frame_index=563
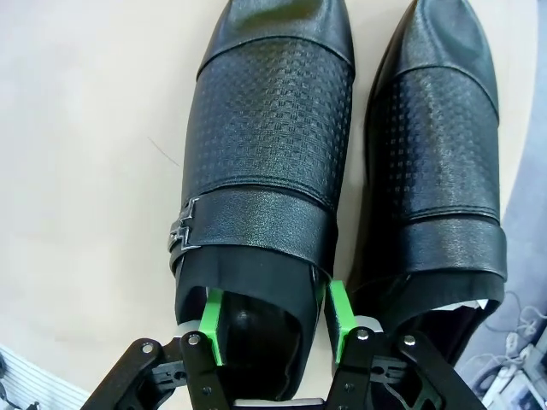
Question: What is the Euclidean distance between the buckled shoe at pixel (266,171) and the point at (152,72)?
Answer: roughly 122 millimetres

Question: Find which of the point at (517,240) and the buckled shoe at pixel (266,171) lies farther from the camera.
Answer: Looks like the point at (517,240).

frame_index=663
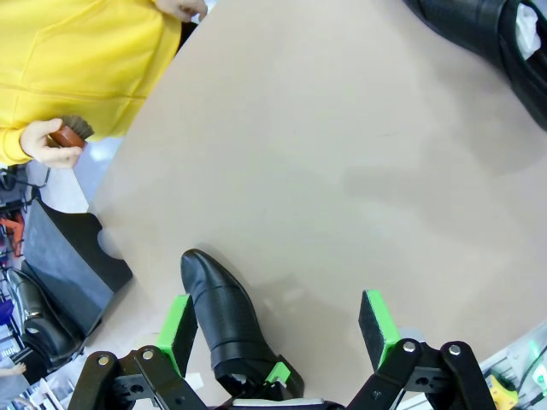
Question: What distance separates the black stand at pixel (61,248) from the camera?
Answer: Its depth is about 486 millimetres.

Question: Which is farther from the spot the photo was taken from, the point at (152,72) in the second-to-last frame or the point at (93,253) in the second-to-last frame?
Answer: The point at (93,253) in the second-to-last frame is more distant.

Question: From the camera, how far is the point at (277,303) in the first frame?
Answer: 100 millimetres, roughly.

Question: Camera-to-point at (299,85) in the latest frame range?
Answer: About 339 millimetres.

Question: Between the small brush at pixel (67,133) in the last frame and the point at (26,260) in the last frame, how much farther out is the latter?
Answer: The gap is 171 millimetres.

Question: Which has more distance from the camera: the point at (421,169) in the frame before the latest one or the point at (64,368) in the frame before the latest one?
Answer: the point at (64,368) in the frame before the latest one

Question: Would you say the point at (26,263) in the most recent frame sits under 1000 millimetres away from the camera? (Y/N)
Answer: Y

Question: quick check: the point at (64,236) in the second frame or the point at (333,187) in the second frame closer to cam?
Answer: The point at (333,187) in the second frame, I think.

